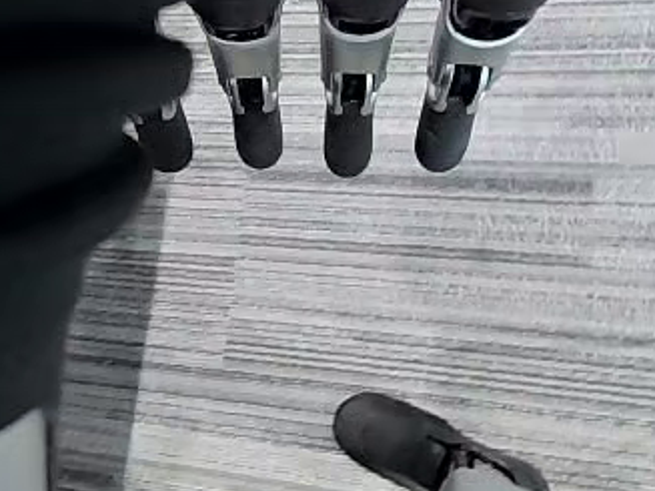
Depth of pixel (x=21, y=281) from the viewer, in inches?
Somewhere near 2.4 in.
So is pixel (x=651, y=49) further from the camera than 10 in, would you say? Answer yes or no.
yes
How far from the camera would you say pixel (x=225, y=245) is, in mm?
Approximately 612 mm.
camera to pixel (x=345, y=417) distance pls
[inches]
It's 21.4 in away.
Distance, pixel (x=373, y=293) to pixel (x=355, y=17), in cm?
Just about 44.0 cm.
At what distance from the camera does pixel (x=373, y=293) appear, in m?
Its depth is about 0.577 m.
